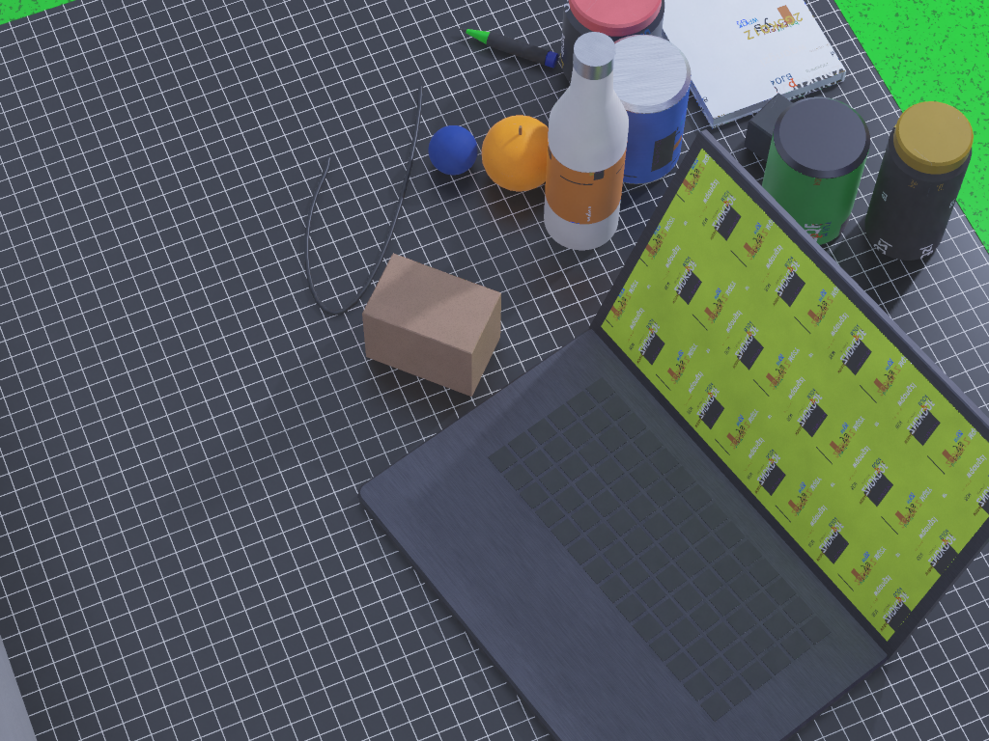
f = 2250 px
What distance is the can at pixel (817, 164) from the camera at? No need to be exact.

The can at pixel (817, 164) sits about 170 centimeters away.

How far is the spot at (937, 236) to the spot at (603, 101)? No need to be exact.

Somewhere around 31 centimeters.

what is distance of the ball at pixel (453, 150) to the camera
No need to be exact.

179 centimeters.

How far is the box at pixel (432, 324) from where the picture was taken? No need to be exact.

The box at pixel (432, 324) sits about 168 centimeters away.

